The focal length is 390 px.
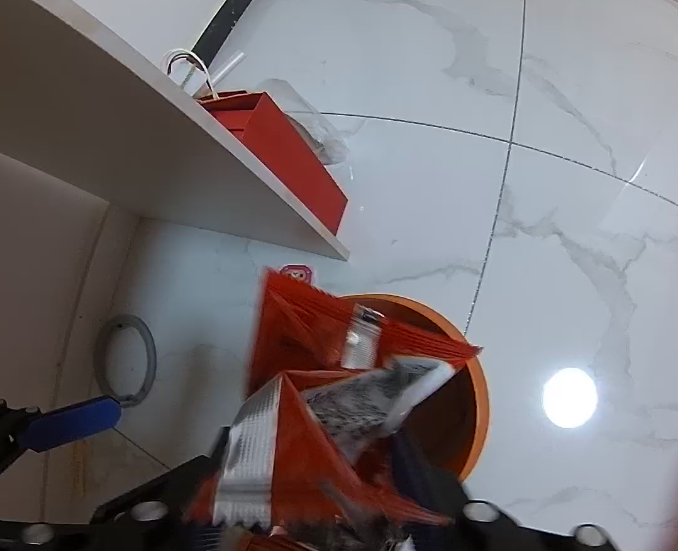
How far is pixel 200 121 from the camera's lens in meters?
0.283

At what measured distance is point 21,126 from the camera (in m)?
0.335

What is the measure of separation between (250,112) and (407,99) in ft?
1.376

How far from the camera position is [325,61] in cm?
79.7

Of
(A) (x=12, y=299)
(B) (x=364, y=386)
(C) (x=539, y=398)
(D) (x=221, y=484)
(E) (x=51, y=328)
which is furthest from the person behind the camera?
(E) (x=51, y=328)

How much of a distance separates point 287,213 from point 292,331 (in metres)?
0.373

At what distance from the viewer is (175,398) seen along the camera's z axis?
687mm

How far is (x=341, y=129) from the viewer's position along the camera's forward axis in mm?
730

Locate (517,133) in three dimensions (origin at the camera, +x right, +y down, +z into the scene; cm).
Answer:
(32.2, -26.8, 61.8)

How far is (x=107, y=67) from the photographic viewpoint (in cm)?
20.4

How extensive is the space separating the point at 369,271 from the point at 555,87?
536 mm

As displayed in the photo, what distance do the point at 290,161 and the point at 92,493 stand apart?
892 millimetres

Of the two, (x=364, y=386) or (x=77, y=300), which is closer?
(x=364, y=386)

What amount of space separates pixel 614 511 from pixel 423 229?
55.9 cm

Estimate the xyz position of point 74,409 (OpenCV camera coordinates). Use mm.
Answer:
(-129, 61, 149)

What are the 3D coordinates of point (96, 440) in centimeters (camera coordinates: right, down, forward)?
(-58.2, 37.6, 73.4)

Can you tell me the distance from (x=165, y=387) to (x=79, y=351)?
0.259 meters

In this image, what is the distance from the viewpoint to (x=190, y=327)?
2.351ft

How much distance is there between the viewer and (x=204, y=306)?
71.9 centimetres

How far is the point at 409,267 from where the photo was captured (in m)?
0.617

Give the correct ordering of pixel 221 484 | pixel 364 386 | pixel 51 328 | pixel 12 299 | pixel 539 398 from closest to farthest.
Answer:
1. pixel 221 484
2. pixel 364 386
3. pixel 539 398
4. pixel 12 299
5. pixel 51 328

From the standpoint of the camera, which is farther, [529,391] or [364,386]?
[529,391]

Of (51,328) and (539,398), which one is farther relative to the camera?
(51,328)
